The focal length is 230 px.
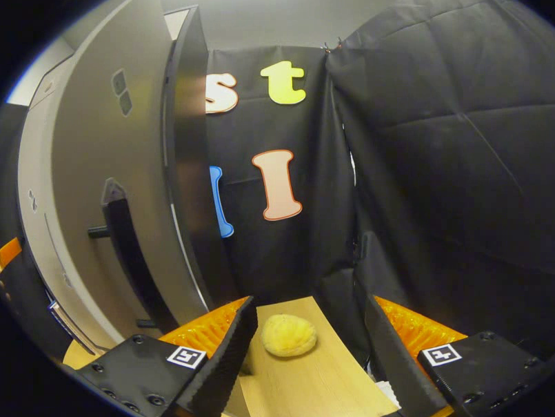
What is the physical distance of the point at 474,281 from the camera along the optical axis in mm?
399

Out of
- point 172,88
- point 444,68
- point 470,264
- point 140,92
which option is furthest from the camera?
point 470,264

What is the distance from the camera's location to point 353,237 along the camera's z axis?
98.4 centimetres

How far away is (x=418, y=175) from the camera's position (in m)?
0.559

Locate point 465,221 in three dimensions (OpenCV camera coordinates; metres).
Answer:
(0.477, 0.041, 0.415)

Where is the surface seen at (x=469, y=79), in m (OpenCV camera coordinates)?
(0.423, -0.344, 0.274)

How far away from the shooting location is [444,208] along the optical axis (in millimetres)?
486

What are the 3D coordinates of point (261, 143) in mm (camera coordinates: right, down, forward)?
(-71, -305, 881)

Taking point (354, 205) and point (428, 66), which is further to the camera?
point (354, 205)

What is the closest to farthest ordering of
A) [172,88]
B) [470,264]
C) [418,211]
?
[172,88] < [470,264] < [418,211]

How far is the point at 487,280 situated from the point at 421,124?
529 mm

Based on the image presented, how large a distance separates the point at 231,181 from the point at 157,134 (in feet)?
1.884

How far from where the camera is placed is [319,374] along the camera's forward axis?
1.446 ft

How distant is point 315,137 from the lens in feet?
3.126

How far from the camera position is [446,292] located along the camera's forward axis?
20.40 inches

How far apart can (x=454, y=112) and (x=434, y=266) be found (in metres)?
0.546

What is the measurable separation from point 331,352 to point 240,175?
2.579ft

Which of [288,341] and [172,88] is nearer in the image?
[172,88]

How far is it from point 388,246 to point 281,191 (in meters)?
0.531

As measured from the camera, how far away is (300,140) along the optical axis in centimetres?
91.9

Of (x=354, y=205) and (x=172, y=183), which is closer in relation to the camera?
(x=172, y=183)

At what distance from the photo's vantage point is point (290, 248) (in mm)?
953

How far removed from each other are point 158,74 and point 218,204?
0.594 metres
